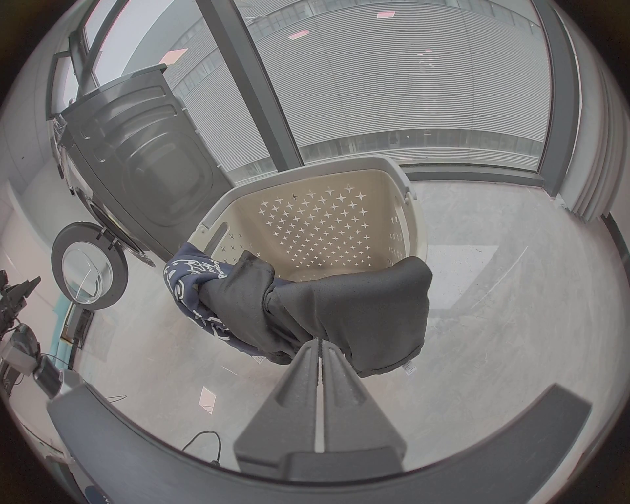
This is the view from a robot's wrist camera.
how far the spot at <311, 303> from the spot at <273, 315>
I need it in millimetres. Close to 69mm.
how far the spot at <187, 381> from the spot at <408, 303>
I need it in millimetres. Close to 774mm.
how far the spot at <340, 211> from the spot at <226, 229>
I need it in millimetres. Close to 265mm.
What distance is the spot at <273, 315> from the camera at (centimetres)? Roughly 18.4cm.
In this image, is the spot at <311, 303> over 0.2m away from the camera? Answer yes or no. no
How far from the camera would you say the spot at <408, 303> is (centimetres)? Somewhere near 12.0cm.
